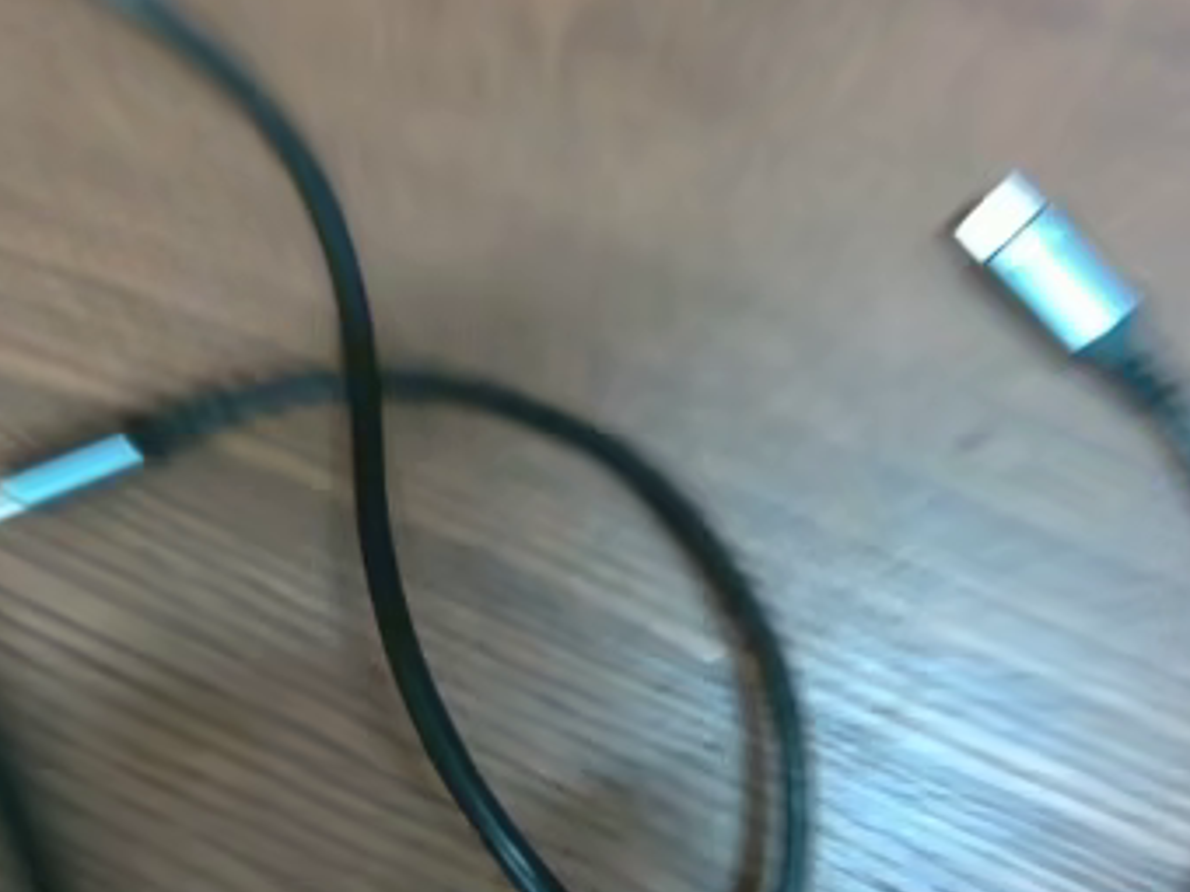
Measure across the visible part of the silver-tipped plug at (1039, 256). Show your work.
True size ≈ 3.0 cm
Opposite edges: (982, 200), (1111, 328)
Apparent size = sqrt((1111 - 982)^2 + (328 - 200)^2) = 182 px
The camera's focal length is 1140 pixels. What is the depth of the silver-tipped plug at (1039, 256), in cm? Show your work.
Depth = focal length * true size / apparent size = 1140 * 3.0 / 182 = 18.8 cm
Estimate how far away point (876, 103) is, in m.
0.193
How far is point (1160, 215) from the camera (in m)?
0.189
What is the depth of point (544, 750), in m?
0.187
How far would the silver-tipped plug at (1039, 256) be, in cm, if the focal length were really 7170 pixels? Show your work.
Depth = focal length * true size / apparent size = 7170 * 3.0 / 182 = 118.2 cm
